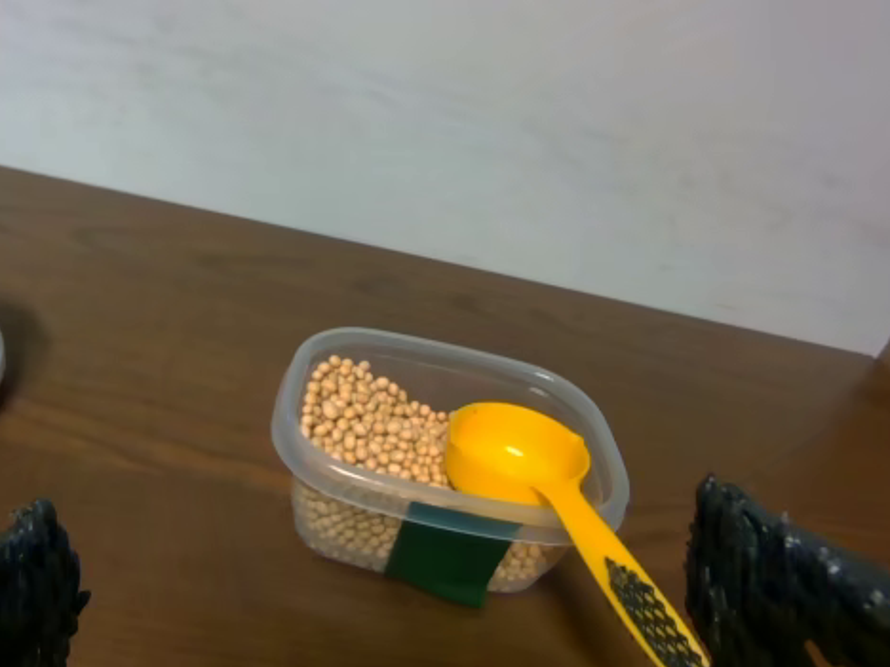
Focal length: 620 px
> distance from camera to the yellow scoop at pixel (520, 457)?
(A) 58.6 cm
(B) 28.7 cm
B
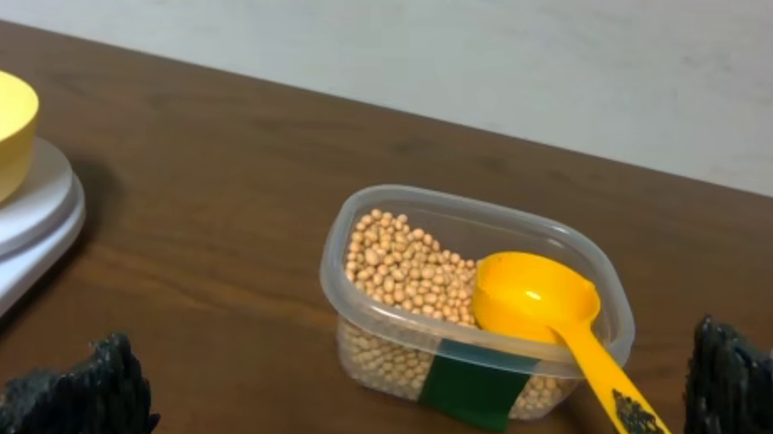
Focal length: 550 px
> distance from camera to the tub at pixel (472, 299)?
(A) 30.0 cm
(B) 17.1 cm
A
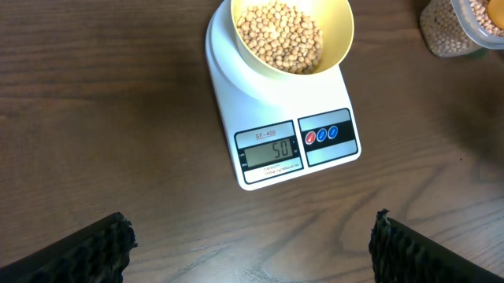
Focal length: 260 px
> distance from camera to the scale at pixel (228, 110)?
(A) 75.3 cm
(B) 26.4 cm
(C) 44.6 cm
B
